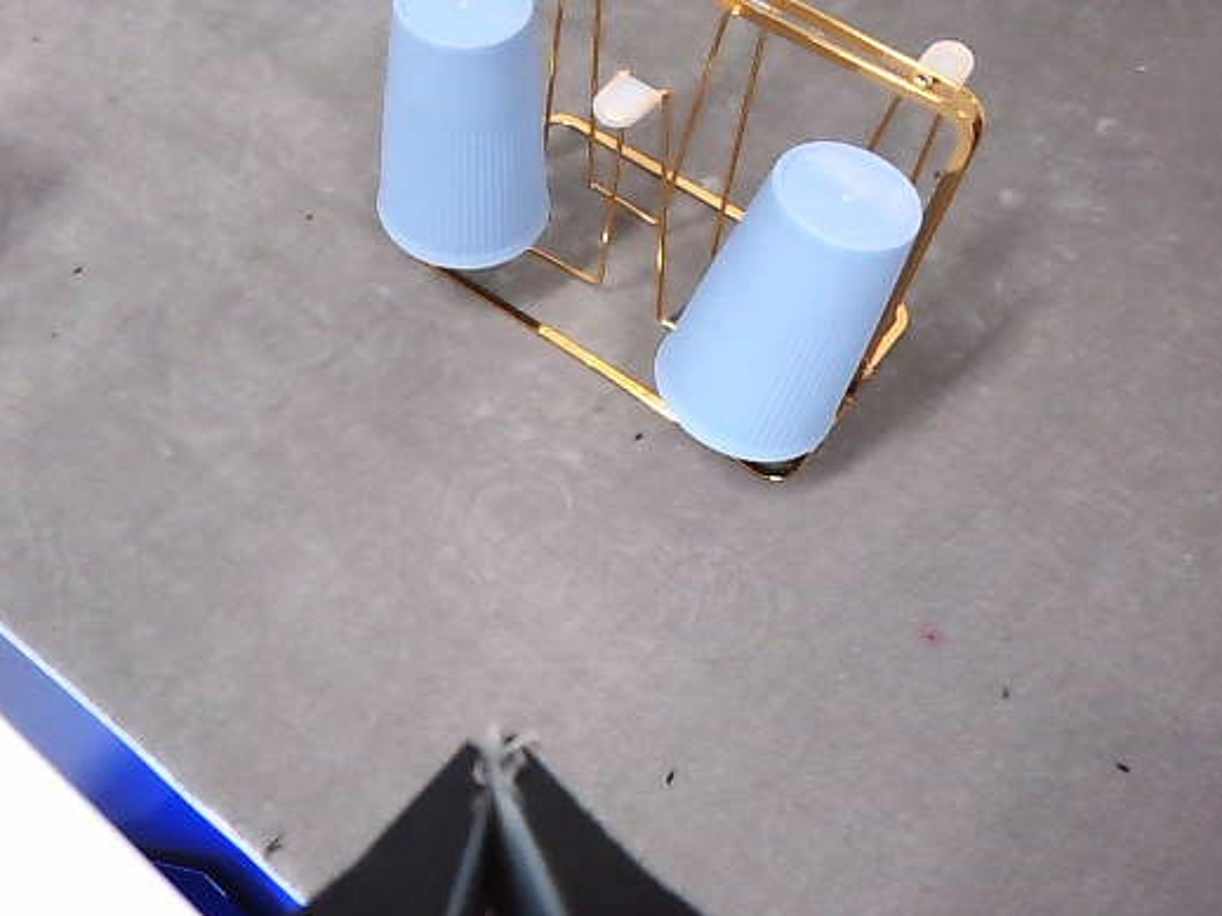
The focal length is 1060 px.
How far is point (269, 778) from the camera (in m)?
0.431
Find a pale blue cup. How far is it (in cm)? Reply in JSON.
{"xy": [462, 201], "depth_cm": 45.9}
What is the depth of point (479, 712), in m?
0.444
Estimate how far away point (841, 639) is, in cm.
46.1
